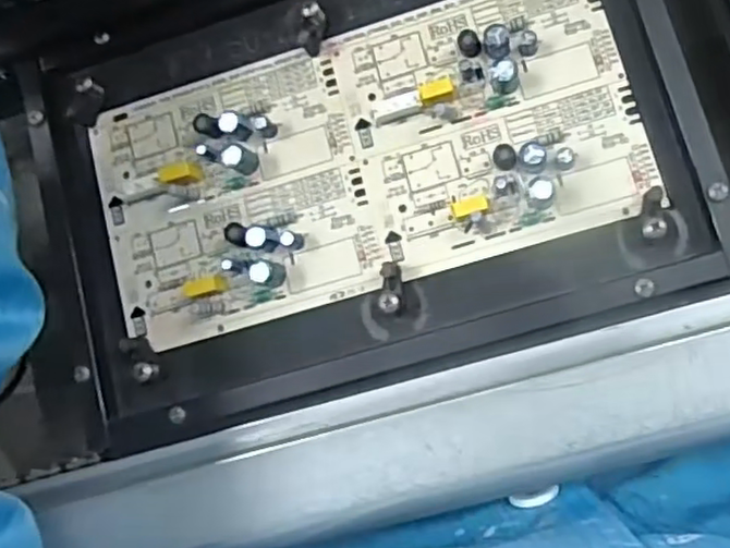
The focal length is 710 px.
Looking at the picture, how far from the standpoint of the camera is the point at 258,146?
29.2 centimetres

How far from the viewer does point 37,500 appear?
0.274m

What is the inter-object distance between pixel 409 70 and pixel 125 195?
0.130 meters

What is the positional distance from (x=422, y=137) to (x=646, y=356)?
0.117m

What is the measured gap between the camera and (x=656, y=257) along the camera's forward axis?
25.5 cm

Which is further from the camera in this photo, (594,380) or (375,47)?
(375,47)

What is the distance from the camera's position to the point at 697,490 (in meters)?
0.268

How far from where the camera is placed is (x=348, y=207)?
11.11 inches

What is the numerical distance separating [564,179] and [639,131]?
3.3 cm

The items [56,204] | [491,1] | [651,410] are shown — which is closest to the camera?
[651,410]

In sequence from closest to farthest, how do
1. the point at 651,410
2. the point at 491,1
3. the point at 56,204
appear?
the point at 651,410, the point at 491,1, the point at 56,204

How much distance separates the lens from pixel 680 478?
27.7 cm

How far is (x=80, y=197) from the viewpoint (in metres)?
0.307

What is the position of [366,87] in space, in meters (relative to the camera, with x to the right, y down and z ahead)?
(0.001, -0.076, 0.284)

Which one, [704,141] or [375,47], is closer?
[704,141]

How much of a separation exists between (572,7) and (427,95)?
0.223 ft

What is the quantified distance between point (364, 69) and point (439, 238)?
0.077m

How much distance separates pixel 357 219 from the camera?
11.05 inches

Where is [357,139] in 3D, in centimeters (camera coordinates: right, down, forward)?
(-0.3, -5.4, 28.3)

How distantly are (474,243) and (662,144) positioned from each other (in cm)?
8.0

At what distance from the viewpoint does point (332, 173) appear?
0.284 meters

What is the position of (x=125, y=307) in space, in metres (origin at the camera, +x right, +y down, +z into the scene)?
(-0.098, 0.013, 0.301)
